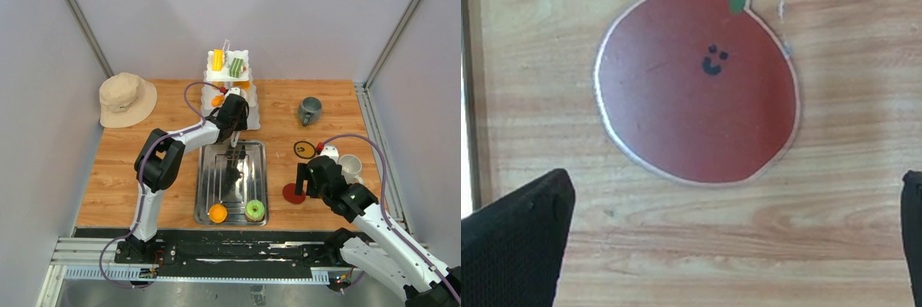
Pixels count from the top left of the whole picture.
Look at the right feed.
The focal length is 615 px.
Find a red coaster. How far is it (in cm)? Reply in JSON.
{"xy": [698, 86], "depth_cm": 25.8}
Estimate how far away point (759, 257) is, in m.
0.265
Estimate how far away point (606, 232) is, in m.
0.268
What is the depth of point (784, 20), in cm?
25.4
